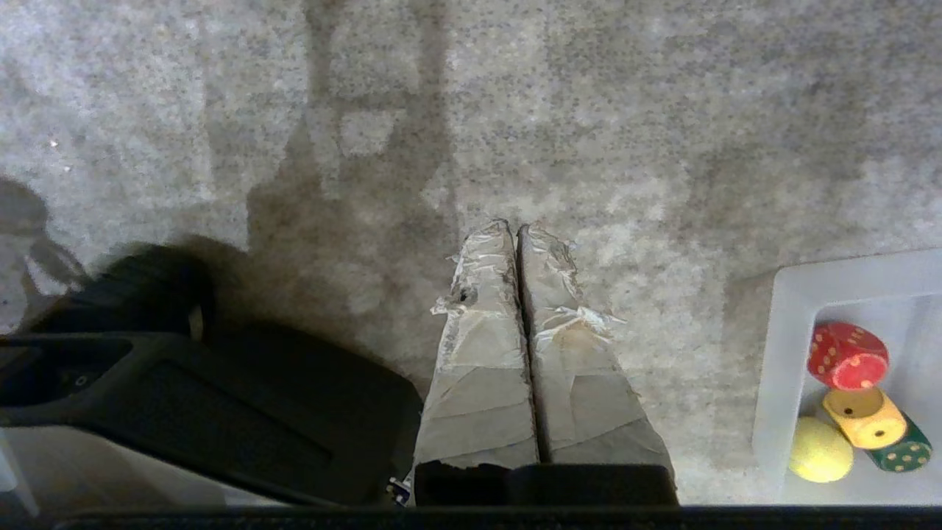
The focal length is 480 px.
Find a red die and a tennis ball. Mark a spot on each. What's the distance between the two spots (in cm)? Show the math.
Red die: at (848, 359), depth ≈ 43.7 cm
Tennis ball: at (822, 451), depth ≈ 48.0 cm
Difference across the image ≈ 10.2 cm
Depth difference = 48.0 − 43.7 = 4.3 cm
Total distance = √(difference across the image² + depth difference²) = √(10.2² + 4.3²) = 11.1 cm
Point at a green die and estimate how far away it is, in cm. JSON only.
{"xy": [901, 457], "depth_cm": 48.2}
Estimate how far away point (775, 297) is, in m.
0.456
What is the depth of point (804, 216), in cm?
41.8
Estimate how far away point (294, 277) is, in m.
0.476
